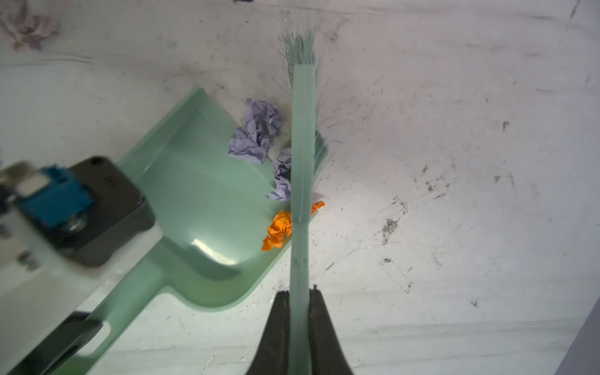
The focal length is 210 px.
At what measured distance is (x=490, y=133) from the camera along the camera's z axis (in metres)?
0.23

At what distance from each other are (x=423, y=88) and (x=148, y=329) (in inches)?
13.55

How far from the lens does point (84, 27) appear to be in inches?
6.31

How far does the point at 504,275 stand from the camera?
262 millimetres

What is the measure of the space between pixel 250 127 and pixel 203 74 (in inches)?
2.17

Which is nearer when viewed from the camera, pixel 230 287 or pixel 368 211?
pixel 230 287

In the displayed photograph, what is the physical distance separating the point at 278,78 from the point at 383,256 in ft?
0.66

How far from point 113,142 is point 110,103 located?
2.9 centimetres

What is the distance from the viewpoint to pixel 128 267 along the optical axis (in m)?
0.11

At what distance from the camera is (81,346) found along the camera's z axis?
0.14 meters

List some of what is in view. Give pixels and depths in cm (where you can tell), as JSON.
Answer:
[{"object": "green dustpan", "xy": [200, 194], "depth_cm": 18.7}, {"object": "table", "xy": [455, 163], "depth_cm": 23.0}, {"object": "brush", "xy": [302, 146]}, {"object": "pale wad", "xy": [27, 27]}, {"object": "orange wad", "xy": [278, 228], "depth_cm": 19.5}]

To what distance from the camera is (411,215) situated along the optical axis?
0.750 feet

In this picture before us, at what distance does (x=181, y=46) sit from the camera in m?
0.17

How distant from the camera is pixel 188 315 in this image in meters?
0.20

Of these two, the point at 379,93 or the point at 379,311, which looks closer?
the point at 379,93

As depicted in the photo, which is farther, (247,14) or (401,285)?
(401,285)

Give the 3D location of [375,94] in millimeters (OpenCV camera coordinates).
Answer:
(77, -79, 205)

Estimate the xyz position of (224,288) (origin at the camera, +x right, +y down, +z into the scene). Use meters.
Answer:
(-0.063, 0.089, 0.188)
